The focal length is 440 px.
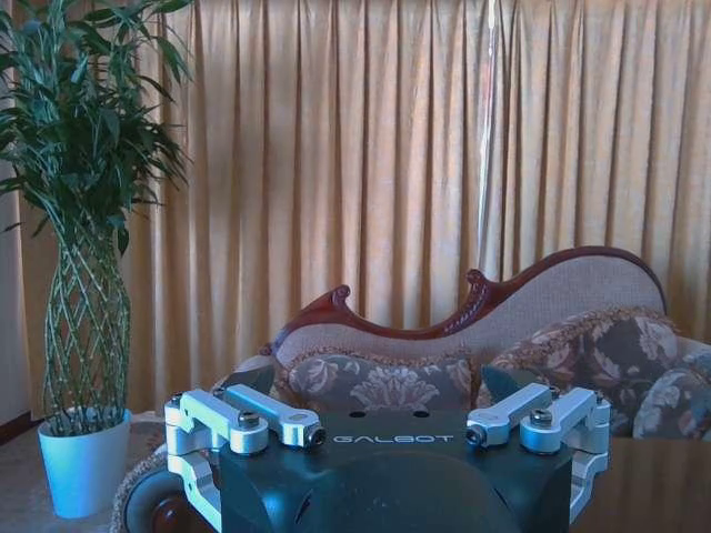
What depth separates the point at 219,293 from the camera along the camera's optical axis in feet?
7.927

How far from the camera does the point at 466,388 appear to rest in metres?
1.614

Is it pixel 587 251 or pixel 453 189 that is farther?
pixel 453 189

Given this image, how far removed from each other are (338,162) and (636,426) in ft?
5.759

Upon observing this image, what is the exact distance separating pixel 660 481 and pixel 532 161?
2.062m

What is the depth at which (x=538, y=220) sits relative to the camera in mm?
2381

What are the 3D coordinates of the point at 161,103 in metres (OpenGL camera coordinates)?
(-0.940, 0.811, -2.090)

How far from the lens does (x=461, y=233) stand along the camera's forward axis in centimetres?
233.0

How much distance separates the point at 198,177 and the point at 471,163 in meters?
1.464

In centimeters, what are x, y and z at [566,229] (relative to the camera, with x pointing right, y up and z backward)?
(113.4, 23.4, -236.9)

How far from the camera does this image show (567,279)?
179.3 centimetres

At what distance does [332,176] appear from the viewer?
234.7 centimetres

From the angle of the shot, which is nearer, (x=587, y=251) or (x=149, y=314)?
(x=587, y=251)

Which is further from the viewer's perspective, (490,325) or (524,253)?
(524,253)

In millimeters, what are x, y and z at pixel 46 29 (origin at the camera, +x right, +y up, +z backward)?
(-1118, 874, -1562)

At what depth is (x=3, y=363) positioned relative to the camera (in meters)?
2.296

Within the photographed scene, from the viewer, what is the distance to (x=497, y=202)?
2.328 meters

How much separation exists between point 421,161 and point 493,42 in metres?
0.719

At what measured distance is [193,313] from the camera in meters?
2.400

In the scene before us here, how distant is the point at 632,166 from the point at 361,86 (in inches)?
59.47

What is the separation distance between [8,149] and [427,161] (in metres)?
1.818
